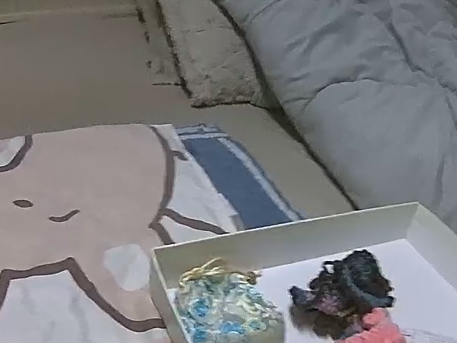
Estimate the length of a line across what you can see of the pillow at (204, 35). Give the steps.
Actual span: about 11.2 cm
Endpoints: (173, 52), (231, 22)
Span in the image = sqrt((231 - 173)^2 + (52 - 22)^2) = 65 px
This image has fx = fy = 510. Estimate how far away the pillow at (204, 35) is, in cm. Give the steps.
Depth = focal length * actual span / span in the image = 510 * 11.2 / 65 = 87.9 cm
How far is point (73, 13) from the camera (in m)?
1.022
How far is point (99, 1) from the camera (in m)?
1.092
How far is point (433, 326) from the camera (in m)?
0.468
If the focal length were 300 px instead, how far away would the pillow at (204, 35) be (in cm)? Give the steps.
Depth = focal length * actual span / span in the image = 300 * 11.2 / 65 = 51.7 cm
